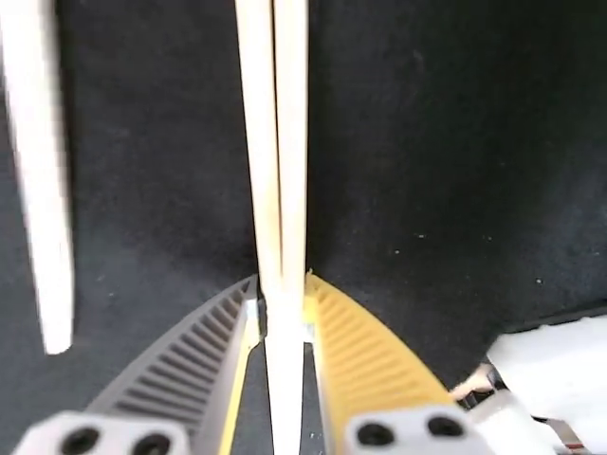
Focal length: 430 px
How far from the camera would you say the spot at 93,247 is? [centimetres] The spot at 93,247 lies at roughly 11.4 centimetres from the camera.
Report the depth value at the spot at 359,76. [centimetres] The camera is separated from the spot at 359,76 by 9.9 centimetres.
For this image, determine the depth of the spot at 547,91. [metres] Along the camera's viewing axis, the spot at 547,91 is 0.107 metres out.
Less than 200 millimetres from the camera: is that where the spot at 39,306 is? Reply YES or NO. YES
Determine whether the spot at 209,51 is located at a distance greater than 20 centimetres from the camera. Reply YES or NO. NO
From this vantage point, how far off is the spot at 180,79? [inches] The distance between the lens and the spot at 180,79 is 3.7 inches.
